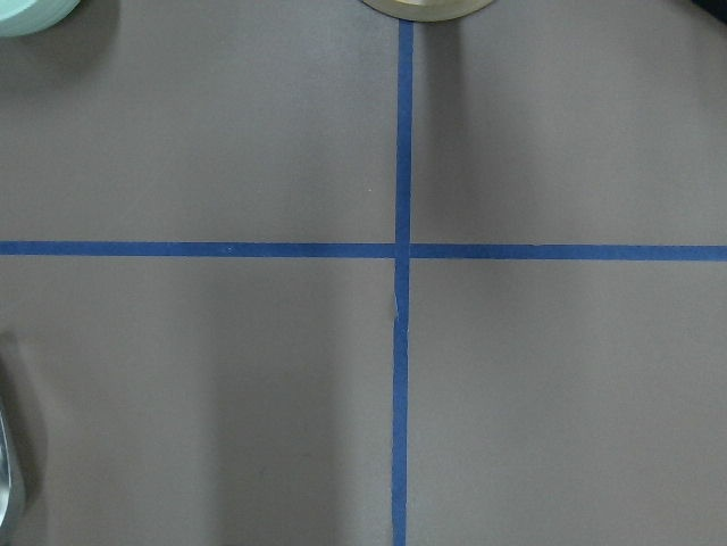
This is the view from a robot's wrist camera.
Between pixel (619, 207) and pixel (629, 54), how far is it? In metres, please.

0.10 metres.

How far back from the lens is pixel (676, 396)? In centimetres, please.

34 centimetres.

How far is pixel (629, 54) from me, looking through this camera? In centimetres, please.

35 centimetres.

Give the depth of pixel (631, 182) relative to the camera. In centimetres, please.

35 centimetres.

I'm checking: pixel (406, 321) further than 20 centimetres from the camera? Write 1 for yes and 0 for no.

1

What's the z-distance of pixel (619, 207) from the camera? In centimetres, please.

35 centimetres.

